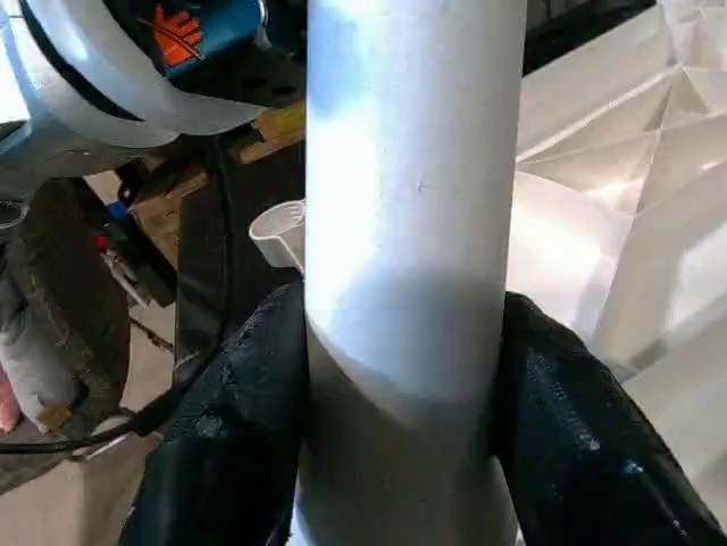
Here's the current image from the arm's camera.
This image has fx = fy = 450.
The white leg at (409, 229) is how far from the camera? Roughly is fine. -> 0.08 meters
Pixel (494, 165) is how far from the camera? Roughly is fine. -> 0.08 meters
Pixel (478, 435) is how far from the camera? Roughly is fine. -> 0.08 meters
